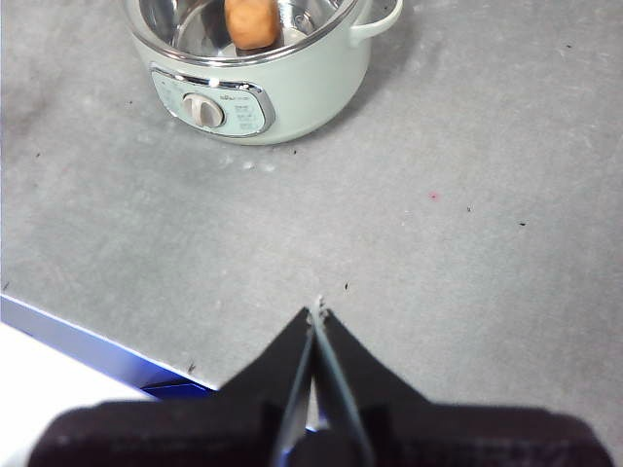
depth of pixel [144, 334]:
16 in
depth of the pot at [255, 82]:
15 in
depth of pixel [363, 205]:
18 in
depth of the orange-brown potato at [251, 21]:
17 in
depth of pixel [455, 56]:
21 in
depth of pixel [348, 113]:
20 in
